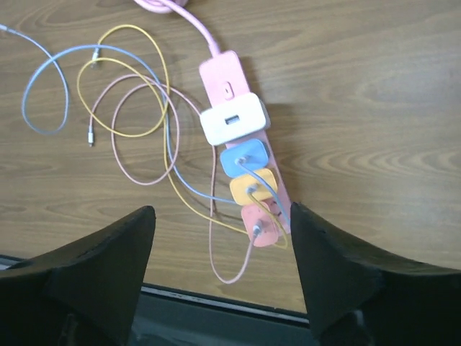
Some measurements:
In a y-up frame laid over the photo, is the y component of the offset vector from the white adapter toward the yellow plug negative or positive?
Negative.
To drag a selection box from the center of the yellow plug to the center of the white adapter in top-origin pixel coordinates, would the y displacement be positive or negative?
Negative.
